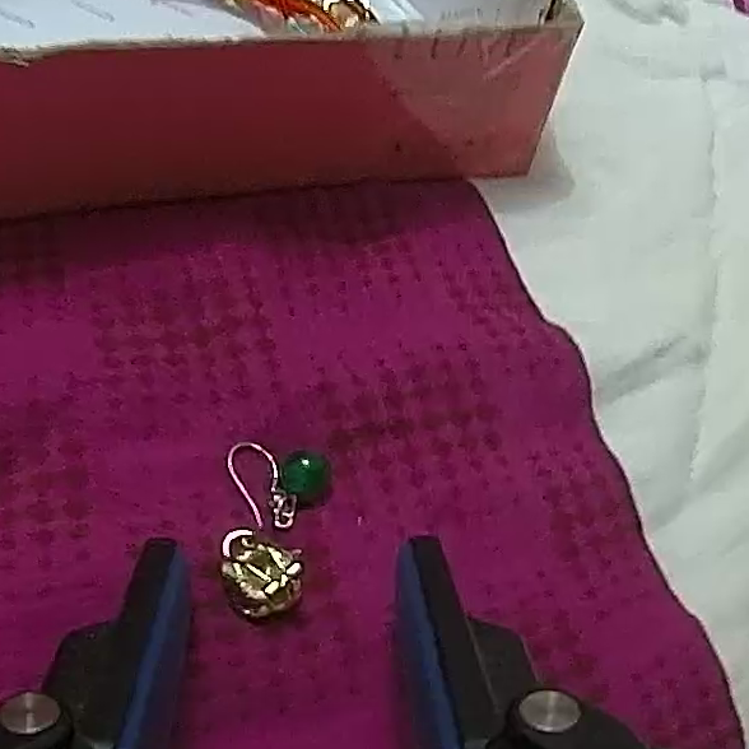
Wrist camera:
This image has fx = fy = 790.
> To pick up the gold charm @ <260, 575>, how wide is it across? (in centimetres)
1.3 cm.
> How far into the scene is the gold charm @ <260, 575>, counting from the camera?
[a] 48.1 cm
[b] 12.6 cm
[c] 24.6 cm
[b] 12.6 cm
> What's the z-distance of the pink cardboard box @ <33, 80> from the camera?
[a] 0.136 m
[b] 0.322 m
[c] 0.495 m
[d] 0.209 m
[a] 0.136 m
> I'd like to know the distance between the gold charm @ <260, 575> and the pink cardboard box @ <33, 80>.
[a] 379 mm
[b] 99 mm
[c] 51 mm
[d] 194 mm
[b] 99 mm
